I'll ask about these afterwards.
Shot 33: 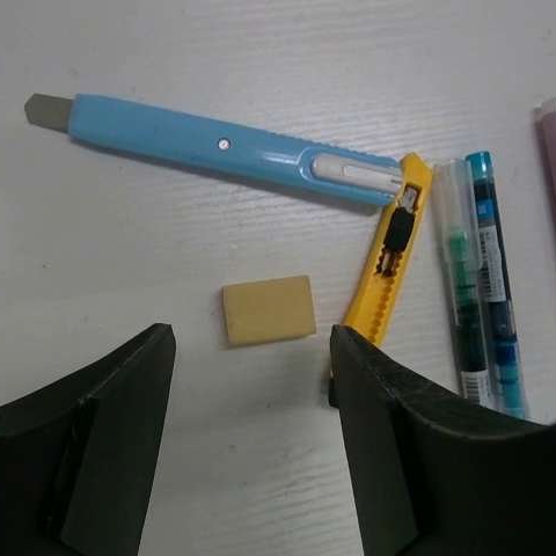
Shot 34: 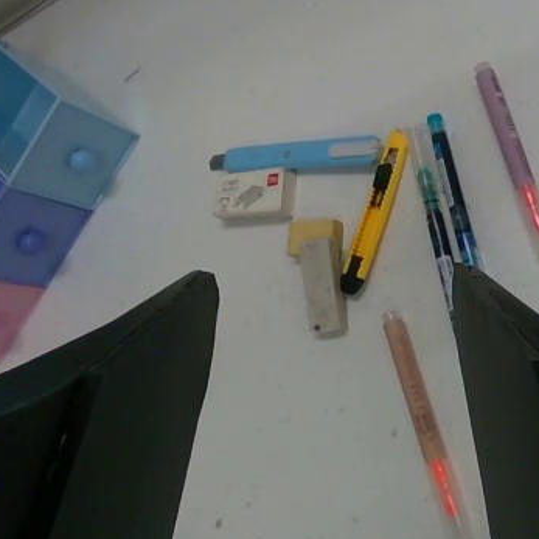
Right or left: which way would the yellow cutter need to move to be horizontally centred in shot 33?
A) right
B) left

B

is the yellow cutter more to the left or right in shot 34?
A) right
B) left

A

